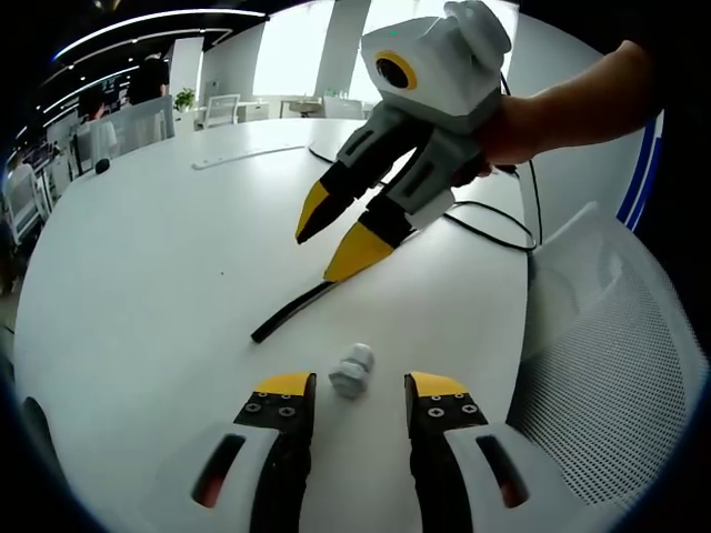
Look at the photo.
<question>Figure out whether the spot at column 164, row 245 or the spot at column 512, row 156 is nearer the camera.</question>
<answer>The spot at column 512, row 156</answer>
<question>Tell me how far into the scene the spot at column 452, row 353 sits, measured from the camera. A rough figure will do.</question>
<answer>~17cm</answer>
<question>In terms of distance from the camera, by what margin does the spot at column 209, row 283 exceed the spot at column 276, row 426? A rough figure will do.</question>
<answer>~11cm</answer>
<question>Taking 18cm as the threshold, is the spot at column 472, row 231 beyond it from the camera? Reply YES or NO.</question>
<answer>YES</answer>
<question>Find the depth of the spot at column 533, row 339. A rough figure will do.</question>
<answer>~22cm</answer>
